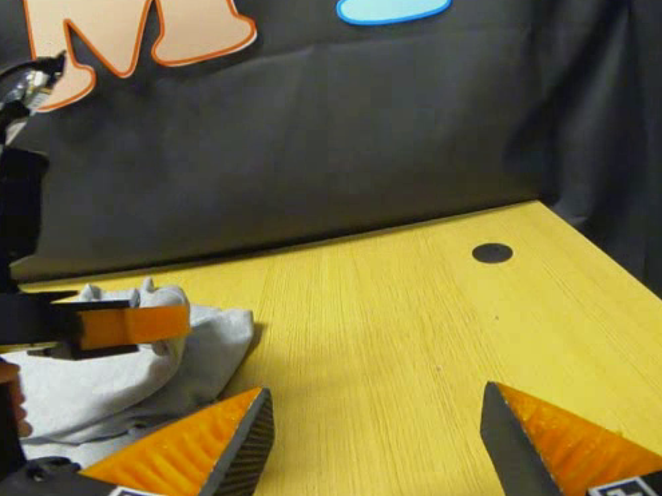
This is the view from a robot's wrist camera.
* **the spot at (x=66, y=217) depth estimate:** 602 mm.
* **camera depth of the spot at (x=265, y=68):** 536 mm.
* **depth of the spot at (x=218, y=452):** 108 mm.
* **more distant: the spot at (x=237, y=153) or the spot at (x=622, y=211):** The spot at (x=622, y=211).
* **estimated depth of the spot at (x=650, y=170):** 674 mm.
